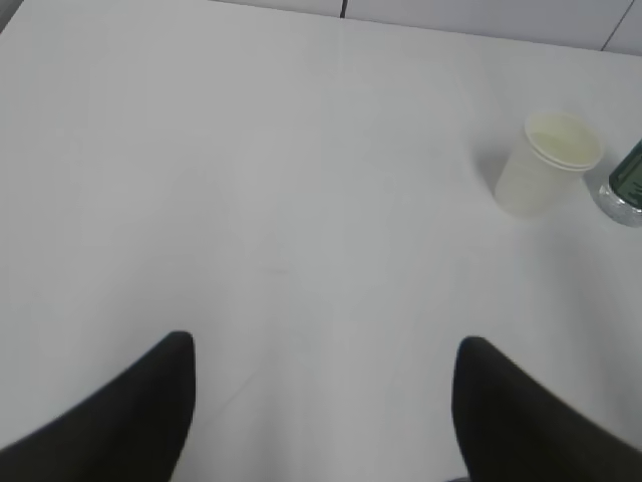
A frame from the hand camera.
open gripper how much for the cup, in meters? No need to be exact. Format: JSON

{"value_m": 0.06}

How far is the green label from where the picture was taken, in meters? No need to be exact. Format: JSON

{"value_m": 0.47}

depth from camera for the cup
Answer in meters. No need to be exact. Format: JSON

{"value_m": 0.44}

